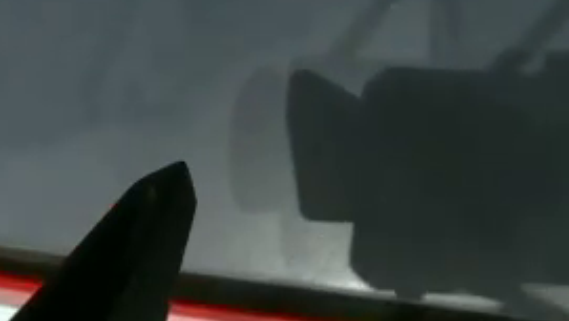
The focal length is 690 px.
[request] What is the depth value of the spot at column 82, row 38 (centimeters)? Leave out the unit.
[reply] 19.1
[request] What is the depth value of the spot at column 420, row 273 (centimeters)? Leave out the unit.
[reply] 17.5
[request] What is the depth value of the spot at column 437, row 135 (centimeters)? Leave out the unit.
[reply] 17.0
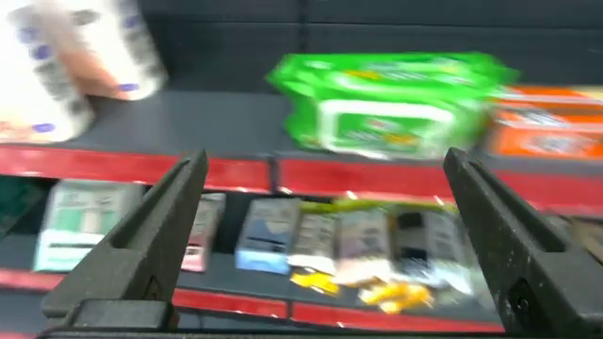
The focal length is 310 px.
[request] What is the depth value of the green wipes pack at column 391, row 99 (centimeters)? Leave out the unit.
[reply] 28.0
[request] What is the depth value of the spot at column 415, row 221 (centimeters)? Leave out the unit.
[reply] 64.9
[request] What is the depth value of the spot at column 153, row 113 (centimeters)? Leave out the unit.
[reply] 44.0
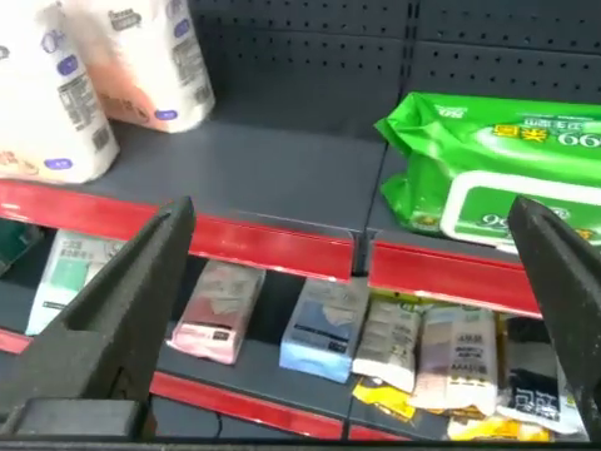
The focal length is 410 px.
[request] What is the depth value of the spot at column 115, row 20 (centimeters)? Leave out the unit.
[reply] 37.5
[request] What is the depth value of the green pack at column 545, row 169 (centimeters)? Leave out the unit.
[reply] 24.0
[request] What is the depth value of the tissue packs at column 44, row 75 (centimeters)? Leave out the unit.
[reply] 34.1
